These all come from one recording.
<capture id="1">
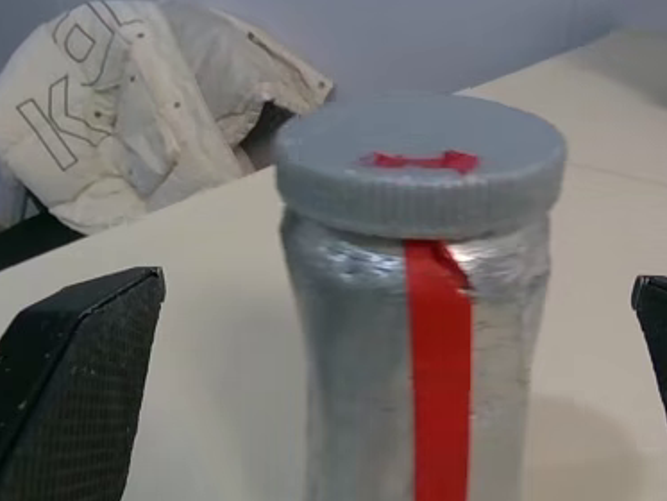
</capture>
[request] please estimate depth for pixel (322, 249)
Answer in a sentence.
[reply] From where the picture was taken, pixel (322, 249) is about 11.9 cm away.
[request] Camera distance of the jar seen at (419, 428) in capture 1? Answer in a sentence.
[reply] The depth of the jar seen at (419, 428) in capture 1 is 12.3 cm.
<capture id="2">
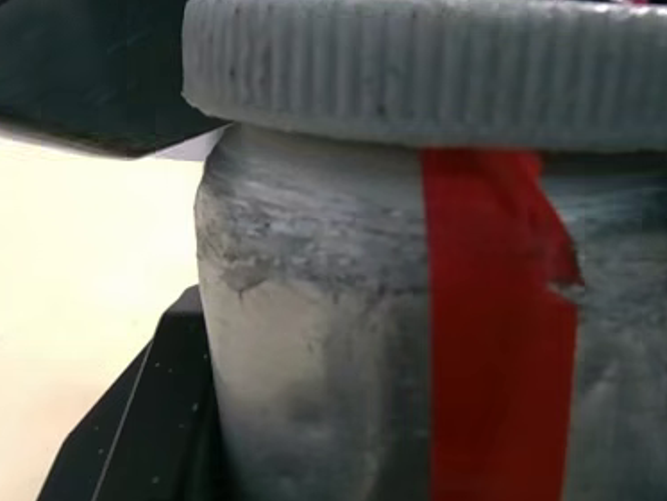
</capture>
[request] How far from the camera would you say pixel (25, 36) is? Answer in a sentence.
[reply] The scene depth at pixel (25, 36) is 7.0 cm.
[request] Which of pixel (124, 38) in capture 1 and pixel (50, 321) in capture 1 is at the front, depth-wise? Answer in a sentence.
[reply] Of pixel (50, 321) in capture 1 and pixel (124, 38) in capture 1, the one nearer the lens is pixel (50, 321) in capture 1.
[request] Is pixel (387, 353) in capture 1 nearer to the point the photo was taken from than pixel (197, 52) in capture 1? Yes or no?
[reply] Yes
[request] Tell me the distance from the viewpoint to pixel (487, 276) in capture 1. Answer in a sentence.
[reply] The depth of pixel (487, 276) in capture 1 is 11.4 cm.
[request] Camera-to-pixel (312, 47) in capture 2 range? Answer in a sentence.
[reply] The distance between the lens and pixel (312, 47) in capture 2 is 5.5 cm.
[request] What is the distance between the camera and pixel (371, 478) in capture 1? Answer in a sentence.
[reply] Seen from the camera, pixel (371, 478) in capture 1 lies at a depth of 13.2 cm.
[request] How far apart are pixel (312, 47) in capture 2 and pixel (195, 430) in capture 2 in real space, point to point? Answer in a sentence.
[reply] distance from pixel (312, 47) in capture 2 to pixel (195, 430) in capture 2 is roughly 3.4 cm
